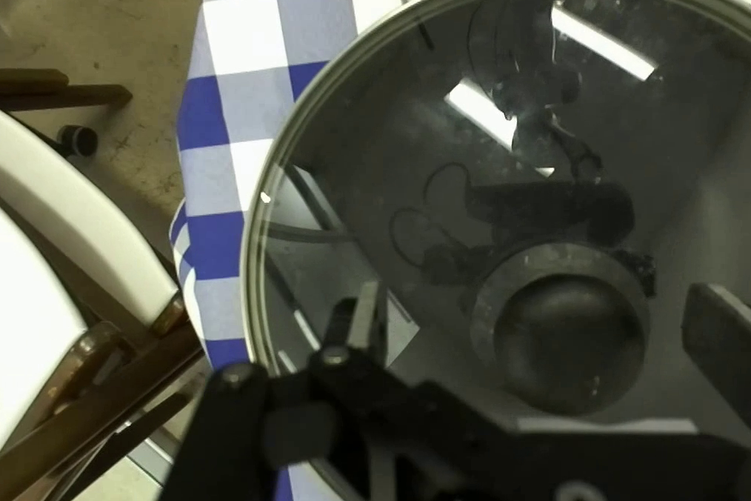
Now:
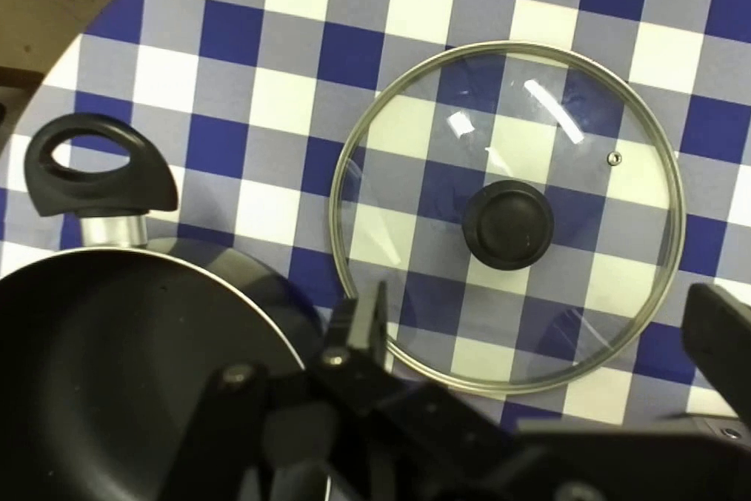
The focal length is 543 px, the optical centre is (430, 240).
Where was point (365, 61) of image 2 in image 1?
out of view
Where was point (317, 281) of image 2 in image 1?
hidden
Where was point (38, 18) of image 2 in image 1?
[97, 30]
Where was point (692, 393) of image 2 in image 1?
out of view
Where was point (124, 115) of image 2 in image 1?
out of view
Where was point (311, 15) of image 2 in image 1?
out of view
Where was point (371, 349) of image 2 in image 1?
on the gripper
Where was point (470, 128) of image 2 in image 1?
out of view
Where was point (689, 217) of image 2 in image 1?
out of view
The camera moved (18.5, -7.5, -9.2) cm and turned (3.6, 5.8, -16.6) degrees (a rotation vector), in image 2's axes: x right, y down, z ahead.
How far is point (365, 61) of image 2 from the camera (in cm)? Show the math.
In image 1: out of view, so can't triangulate
Estimated depth ≈ 38.0 cm
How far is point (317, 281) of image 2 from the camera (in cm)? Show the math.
In image 1: hidden, so can't triangulate
Estimated depth ≈ 39.5 cm
